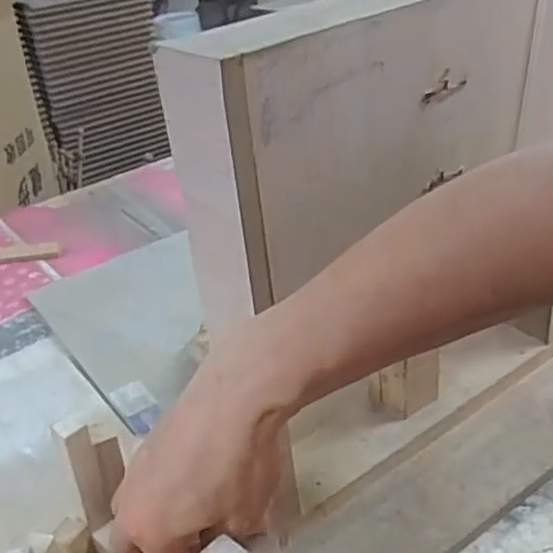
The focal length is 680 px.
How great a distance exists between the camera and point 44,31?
210.2 centimetres

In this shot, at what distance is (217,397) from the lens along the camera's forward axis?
338mm

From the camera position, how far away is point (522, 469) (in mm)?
655

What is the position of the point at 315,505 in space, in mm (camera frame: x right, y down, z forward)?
(35, 209, 617)

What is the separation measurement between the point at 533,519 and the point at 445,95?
38.7cm

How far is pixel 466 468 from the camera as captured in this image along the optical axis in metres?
0.658

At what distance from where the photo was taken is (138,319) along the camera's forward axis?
91.0cm

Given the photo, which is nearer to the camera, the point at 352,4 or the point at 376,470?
the point at 352,4

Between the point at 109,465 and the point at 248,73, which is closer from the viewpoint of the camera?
the point at 248,73

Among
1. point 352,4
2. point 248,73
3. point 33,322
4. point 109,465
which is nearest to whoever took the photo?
point 248,73

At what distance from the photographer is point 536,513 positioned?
62.4 cm

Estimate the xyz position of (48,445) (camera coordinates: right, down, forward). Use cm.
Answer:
(-25.1, 18.7, 74.4)

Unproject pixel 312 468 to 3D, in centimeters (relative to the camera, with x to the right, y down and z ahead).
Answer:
(3.4, 18.3, 64.2)

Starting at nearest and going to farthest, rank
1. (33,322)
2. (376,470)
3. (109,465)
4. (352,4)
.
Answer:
(109,465) < (352,4) < (376,470) < (33,322)

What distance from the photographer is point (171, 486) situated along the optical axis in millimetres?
340

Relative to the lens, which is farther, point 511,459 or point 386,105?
point 511,459

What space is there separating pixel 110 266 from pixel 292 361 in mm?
736

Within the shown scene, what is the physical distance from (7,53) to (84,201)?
12.11 inches

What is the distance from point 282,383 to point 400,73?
0.853 ft

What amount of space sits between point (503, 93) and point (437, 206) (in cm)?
26.2

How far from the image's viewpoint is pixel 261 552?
412 millimetres

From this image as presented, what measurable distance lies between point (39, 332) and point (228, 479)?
680mm

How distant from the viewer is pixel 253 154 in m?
0.435
